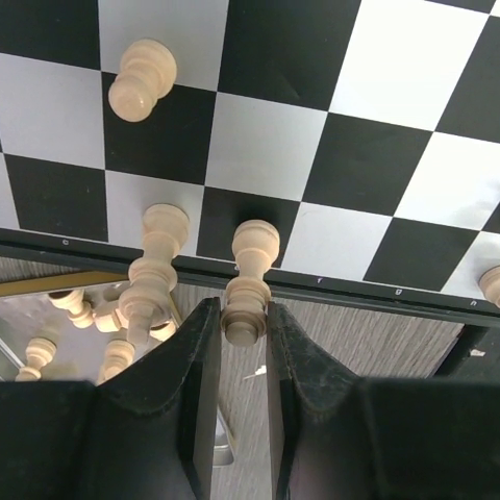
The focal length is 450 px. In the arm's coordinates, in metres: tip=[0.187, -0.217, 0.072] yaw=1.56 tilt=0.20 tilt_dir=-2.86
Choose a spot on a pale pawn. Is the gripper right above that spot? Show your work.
Pale pawn: pixel (255, 251)
Where the gripper would land: (239, 306)
Offset right in the image ≈ 0.004 m
Offset up in the image ≈ 0.008 m
Image right, in the arm's axes = (cos(yaw), sin(yaw)) = (cos(1.56), sin(1.56)) = (0.011, 1.000)
Image up, in the arm's axes = (-sin(yaw), cos(yaw)) = (-1.000, 0.011)
Move = offset right × image right + offset up × image up = 0.004 × (0.011, 1.000) + 0.008 × (-1.000, 0.011) = (-0.008, 0.004) m
Goal = tip + move = (0.187, -0.217) + (-0.008, 0.004) = (0.179, -0.213) m
Distance to move = √((-0.008)² + 0.004²) = 0.009 m
Lined up (within 0.02 m)? 0.009 < 0.02, so yes
